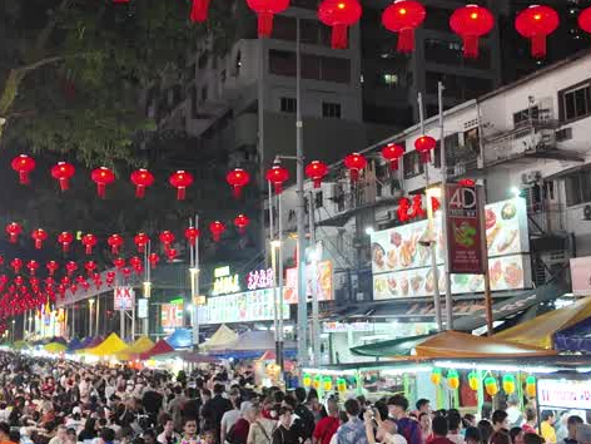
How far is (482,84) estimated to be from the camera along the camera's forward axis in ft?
199

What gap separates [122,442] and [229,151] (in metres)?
41.2

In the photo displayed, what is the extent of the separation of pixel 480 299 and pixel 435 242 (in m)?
4.60

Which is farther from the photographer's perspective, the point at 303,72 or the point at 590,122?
the point at 303,72

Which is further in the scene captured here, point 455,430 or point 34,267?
point 34,267

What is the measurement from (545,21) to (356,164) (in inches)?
590

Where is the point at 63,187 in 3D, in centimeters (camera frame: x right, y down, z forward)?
(-656, -97, 2572)

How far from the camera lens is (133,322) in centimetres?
6367

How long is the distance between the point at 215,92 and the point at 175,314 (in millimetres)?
14139

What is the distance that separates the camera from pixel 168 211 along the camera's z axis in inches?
1615

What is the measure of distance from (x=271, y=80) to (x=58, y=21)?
34.0m

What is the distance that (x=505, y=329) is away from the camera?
60.9ft

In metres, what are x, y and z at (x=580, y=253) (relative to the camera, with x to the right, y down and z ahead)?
(7.94, 0.83, 27.01)

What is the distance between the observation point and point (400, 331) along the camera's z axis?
1422 inches

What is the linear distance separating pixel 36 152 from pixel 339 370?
39.6ft

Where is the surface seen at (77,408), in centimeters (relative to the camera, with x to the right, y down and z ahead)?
(-565, 476, 2398)

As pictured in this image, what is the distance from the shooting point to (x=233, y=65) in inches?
2201

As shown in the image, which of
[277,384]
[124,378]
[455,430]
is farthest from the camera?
[124,378]

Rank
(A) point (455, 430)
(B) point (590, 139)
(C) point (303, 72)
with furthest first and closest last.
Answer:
(C) point (303, 72) → (B) point (590, 139) → (A) point (455, 430)

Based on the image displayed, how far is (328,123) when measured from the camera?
177 ft

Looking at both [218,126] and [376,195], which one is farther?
[218,126]

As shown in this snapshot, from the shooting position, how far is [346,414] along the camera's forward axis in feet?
49.6

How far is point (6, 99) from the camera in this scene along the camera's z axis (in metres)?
21.6
